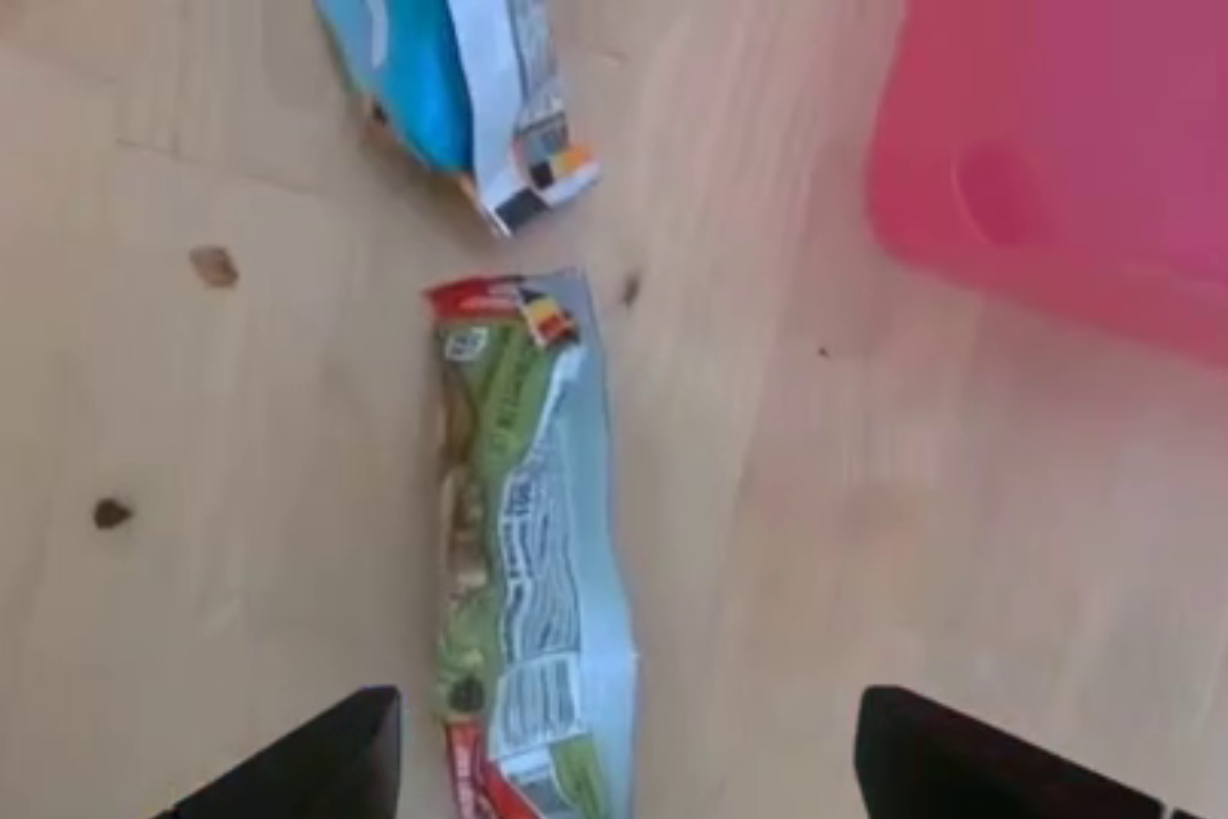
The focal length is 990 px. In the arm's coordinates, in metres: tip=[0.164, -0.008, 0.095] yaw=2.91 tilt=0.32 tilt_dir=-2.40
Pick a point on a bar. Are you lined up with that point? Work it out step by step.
Bar: pixel (526, 597)
Spot straight below the gripper: (516, 617)
Gap right in the image ≈ 0.003 m
Gap up in the image ≈ 0.004 m
Image right, in the arm's axes = (cos(yaw), sin(yaw)) = (cos(2.91), sin(2.91)) = (-0.973, 0.230)
Image up, in the arm's axes = (-sin(yaw), cos(yaw)) = (-0.230, -0.973)
Move = gap right · image right + gap up · image up = 0.003 · (-0.973, 0.230) + 0.004 · (-0.230, -0.973) = (-0.004, -0.003) m
Goal = tip + move = (0.164, -0.008) + (-0.004, -0.003) = (0.160, -0.011) m
Length of the move = √((-0.004)² + (-0.003)²) = 0.005 m
Lined up (within 0.02 m)? 0.005 < 0.02, so yes
